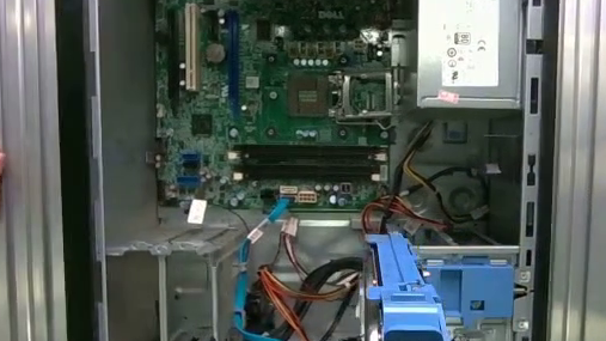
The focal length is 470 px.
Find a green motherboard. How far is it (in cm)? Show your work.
Position in the image: (275, 98)
Opposite edges: (157, 91), (389, 91)
Span in the image = 389 − 157 = 232 px
Physical span ≈ 23.9 cm
Depth = focal length × physical span ÷ span in the image = 470 × 23.9 ÷ 232 = 48.4 cm
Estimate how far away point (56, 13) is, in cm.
32.8
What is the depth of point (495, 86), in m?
0.354
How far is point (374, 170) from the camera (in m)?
0.489
